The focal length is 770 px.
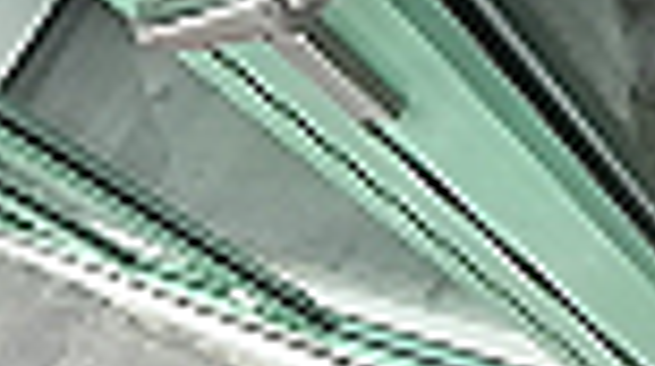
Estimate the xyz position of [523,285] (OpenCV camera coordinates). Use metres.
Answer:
(0.158, 0.082, 0.613)

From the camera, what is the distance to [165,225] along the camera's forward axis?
136.3 centimetres

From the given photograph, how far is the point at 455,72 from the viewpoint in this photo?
14.06 inches

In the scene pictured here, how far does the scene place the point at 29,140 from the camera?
1.20 metres

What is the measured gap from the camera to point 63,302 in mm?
2693

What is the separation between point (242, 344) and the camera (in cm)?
187.5

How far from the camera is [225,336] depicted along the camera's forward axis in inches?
76.16

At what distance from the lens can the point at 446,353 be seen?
1369 mm

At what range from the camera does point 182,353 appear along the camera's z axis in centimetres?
203.6

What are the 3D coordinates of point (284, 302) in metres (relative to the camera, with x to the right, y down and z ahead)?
(-0.082, 0.235, 1.520)

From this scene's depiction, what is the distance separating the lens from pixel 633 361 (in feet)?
2.32

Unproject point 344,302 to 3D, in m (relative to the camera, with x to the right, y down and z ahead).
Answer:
(0.032, 0.215, 1.386)

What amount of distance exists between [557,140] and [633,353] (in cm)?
37.0
